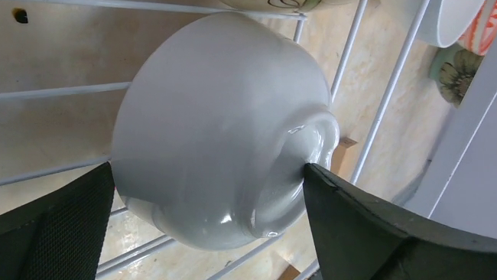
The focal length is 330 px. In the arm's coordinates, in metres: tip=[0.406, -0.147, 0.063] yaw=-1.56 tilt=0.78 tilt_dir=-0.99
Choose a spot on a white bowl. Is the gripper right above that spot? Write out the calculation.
White bowl: pixel (222, 121)
Spot straight below the gripper: (207, 172)
Offset right in the picture ≈ -0.013 m (measured in the arm's xy plane; from this camera angle, the point appears right of the landing spot)
Offset up in the picture ≈ 0.037 m
Picture right, in the arm's axes = (cos(yaw), sin(yaw)) = (cos(-1.56), sin(-1.56)) = (0.011, -1.000)
Picture up, in the arm's axes = (-sin(yaw), cos(yaw)) = (1.000, 0.011)
Move = offset right · picture right + offset up · picture up = -0.013 · (0.011, -1.000) + 0.037 · (1.000, 0.011) = (0.037, 0.013) m
New position = tip + move = (0.406, -0.147) + (0.037, 0.013) = (0.443, -0.134) m
Distance to move = √(0.037² + 0.013²) = 0.039 m
Lined up (within 0.02 m)? 0.039 ≥ 0.02, so no
